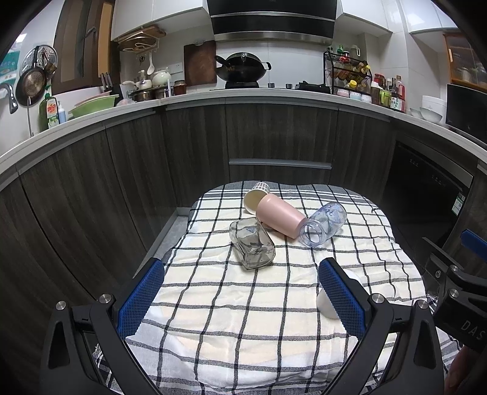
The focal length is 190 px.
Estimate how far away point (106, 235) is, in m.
0.591
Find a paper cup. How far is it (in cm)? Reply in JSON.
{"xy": [261, 190], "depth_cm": 47.4}
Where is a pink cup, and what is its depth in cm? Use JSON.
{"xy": [276, 213], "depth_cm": 41.7}
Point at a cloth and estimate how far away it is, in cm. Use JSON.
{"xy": [222, 327], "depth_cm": 24.8}
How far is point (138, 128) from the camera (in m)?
0.743
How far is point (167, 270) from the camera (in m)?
0.345
